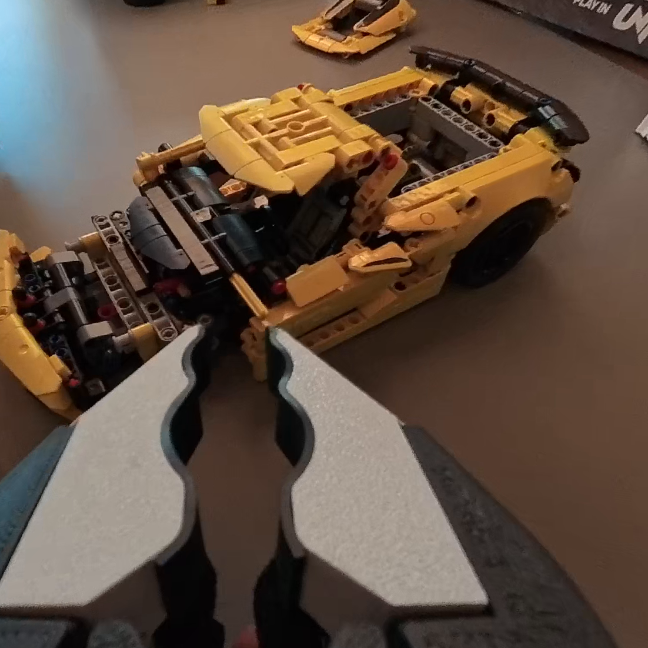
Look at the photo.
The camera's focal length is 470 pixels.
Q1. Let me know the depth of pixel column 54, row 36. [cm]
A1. 40.8 cm

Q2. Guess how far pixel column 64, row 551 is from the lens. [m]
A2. 0.061 m

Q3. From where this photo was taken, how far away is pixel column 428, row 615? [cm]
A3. 6.1 cm

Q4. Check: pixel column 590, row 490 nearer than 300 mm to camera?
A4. yes

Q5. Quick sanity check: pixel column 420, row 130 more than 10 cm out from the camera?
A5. yes

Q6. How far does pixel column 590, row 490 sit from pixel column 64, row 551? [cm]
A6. 19.1 cm

